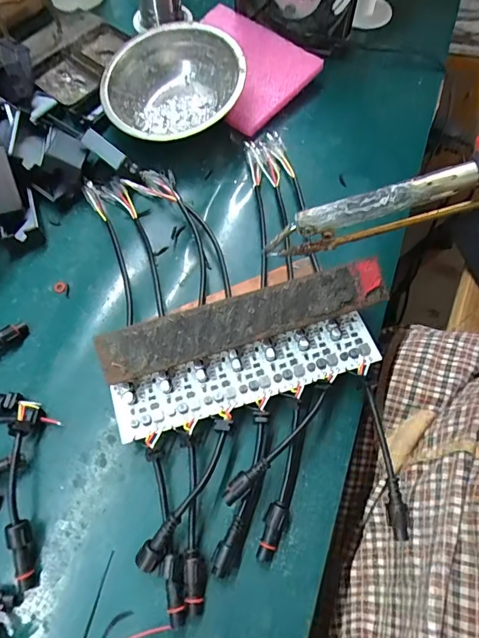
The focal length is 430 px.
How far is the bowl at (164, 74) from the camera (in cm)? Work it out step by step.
Endpoints: (100, 82), (244, 82)
Physical span ≈ 13.3 cm
Span in the image = 244 − 100 = 144 px
Distance from the camera = focal length × physical span / span in the image = 430 × 13.3 / 144 = 39.7 cm
